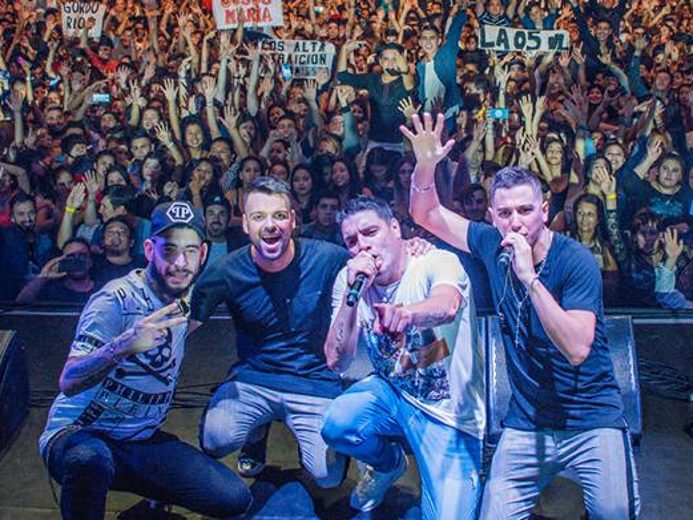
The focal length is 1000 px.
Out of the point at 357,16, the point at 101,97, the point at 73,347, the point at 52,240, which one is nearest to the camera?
the point at 73,347

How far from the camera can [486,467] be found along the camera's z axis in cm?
461

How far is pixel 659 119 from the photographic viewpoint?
8.17 m

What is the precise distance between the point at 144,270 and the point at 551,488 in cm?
215

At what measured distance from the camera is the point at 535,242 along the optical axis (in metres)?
4.06

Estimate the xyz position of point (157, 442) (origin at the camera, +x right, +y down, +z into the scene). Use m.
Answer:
(-0.78, 0.75, 4.19)

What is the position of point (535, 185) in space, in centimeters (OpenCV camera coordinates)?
(76, -30, 398)

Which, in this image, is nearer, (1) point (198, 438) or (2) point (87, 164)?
(1) point (198, 438)

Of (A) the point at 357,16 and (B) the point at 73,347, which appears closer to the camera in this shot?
(B) the point at 73,347

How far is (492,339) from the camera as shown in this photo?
497 centimetres

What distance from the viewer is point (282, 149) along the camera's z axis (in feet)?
25.0

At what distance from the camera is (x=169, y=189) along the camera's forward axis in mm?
6663

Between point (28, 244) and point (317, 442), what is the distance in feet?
10.4

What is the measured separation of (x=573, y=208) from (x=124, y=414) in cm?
357

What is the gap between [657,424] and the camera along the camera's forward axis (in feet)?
17.2

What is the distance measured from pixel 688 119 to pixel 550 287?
5.36 metres

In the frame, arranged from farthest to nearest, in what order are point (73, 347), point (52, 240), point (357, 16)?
point (357, 16) → point (52, 240) → point (73, 347)

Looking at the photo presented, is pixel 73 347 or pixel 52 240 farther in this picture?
pixel 52 240

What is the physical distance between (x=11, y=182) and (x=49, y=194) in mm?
279

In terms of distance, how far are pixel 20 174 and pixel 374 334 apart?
3.97 meters

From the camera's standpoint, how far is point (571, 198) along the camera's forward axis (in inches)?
272

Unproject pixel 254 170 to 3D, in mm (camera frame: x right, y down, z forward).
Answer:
(-651, -633, 7052)

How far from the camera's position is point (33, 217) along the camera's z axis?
6741mm
